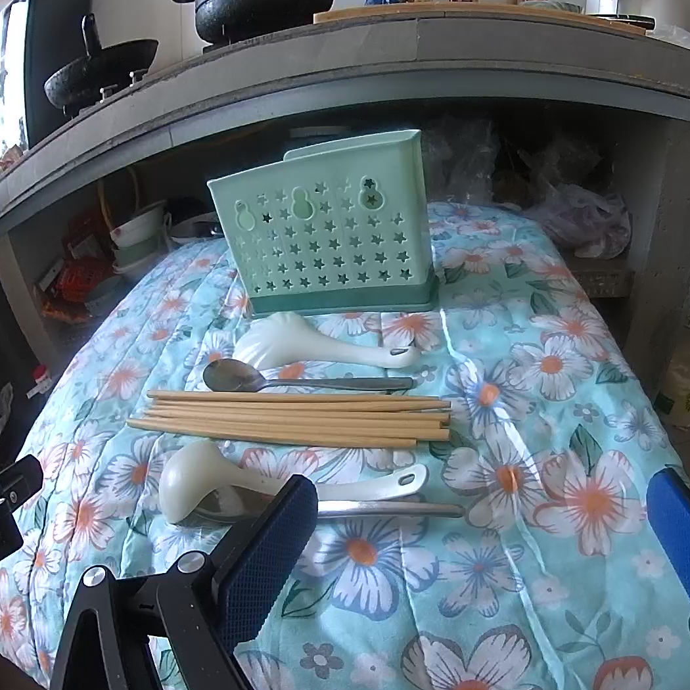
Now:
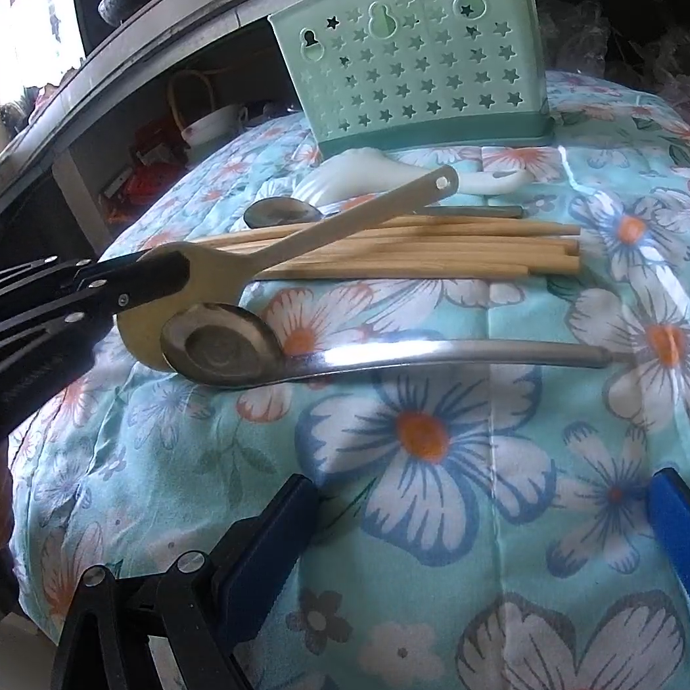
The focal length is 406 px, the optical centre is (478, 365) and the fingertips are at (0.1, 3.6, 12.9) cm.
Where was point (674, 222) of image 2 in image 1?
[523, 379]
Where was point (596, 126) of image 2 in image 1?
[473, 282]
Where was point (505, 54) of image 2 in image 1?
[398, 239]
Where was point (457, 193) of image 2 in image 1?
[365, 366]
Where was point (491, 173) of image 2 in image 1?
[388, 350]
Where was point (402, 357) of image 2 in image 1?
[344, 510]
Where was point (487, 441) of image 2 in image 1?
[399, 551]
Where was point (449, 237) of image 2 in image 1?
[362, 414]
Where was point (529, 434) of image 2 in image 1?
[423, 543]
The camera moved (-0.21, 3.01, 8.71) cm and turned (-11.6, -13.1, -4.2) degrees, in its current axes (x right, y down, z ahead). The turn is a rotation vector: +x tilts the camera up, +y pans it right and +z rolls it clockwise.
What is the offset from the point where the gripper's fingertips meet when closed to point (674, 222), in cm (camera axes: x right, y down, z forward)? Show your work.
Same point in image 1: (523, 379)
Lens distortion: too large to triangulate
Depth by eye ~ 17.5 cm
Right of the camera ~ 9.7 cm
Down from the camera ~ -7.1 cm
From the fingertips = (right, down, depth) - fingertips = (9.7, -7.1, 17.5) - (0.1, 3.6, 12.9) = (9.6, -10.7, 4.6) cm
Would the fingertips close on that exact spot? no
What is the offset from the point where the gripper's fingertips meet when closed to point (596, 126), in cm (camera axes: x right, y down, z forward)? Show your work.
Same point in image 1: (473, 282)
Lens distortion: too large to triangulate
Depth by eye ~ 26.0 cm
Right of the camera ~ 9.0 cm
Down from the camera ~ -18.2 cm
From the fingertips = (right, down, depth) - fingertips = (9.0, -18.2, 26.0) - (0.1, 3.6, 12.9) = (8.9, -21.8, 13.1) cm
Would the fingertips close on that exact spot? no
